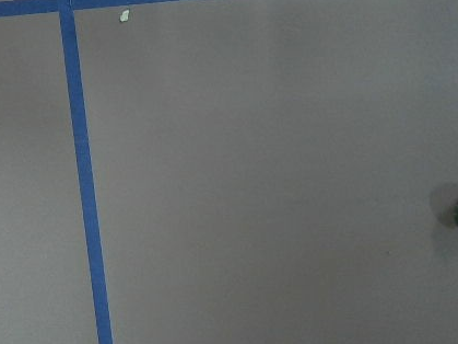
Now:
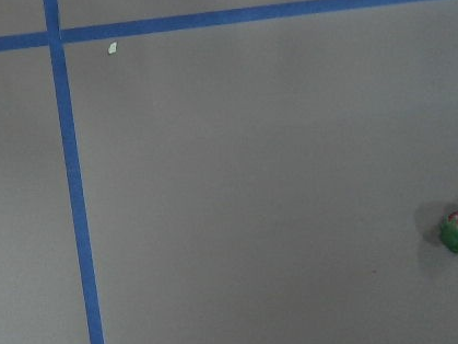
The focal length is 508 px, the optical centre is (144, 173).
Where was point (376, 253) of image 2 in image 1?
[389, 235]
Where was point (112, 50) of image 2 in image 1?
[123, 18]
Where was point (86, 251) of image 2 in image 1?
[93, 226]
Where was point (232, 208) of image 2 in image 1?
[243, 185]
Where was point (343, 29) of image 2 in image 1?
[363, 2]
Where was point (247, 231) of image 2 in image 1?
[258, 209]
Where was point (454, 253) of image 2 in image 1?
out of view
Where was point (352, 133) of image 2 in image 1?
[368, 110]
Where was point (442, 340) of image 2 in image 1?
[452, 324]
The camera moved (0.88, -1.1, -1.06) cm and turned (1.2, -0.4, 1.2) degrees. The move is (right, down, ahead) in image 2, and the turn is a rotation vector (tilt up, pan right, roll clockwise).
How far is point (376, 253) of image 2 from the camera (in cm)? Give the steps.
Match in image 1: (389, 235)
Lens distortion: small
Without the rotation = (389, 235) rotated by (-1.2, 0.4, -1.2) degrees = (395, 241)
Shift in x = 395 − 376 = 19 px
Pixels from centre = 395 − 144 = 251 px
Depth = (focal length × move right − pixels from centre × move ahead) / shift = (508 × 0.88 − 251 × (-1.06)) / 19 = (447.04 − (-266.06)) / 19 = 713.1 / 19 = 37.5 cm
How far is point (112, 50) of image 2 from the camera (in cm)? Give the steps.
Match in image 1: (123, 18)
Lens distortion: small
Without the rotation = (123, 18) rotated by (-1.2, 0.4, -1.2) degrees = (124, 30)
Shift in y = 30 − 50 = -20 px
Pixels from centre = 30 − 173 = -143 px
Depth = (focal length × move down − pixels from centre × move ahead) / shift = (508 × (-1.1) − (-143) × (-1.06)) / (-20) = (-558.8 − 151.58) / (-20) = -710.38 / (-20) = 35.5 cm
